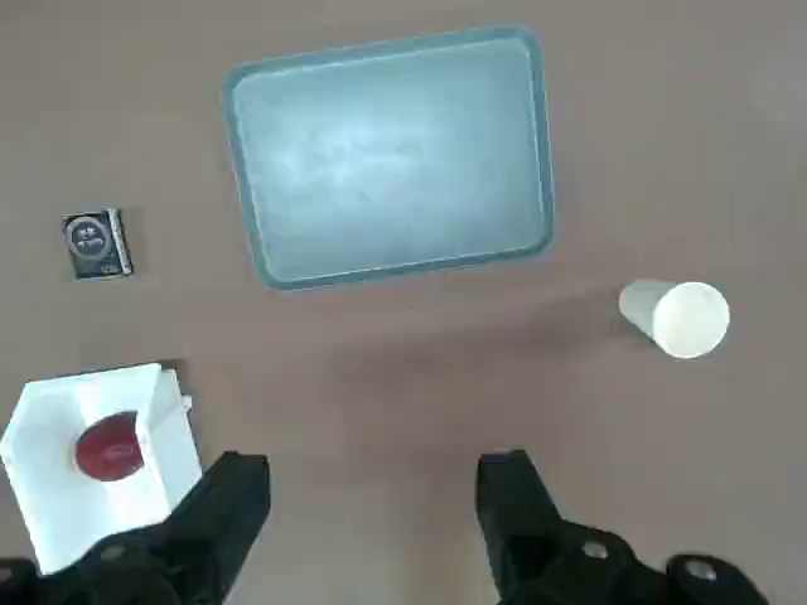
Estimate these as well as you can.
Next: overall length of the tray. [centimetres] 35.8 cm.
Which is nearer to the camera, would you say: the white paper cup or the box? The white paper cup.
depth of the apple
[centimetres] 54.7 cm.
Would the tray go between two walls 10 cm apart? No.
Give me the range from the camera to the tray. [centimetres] 55.2 cm.
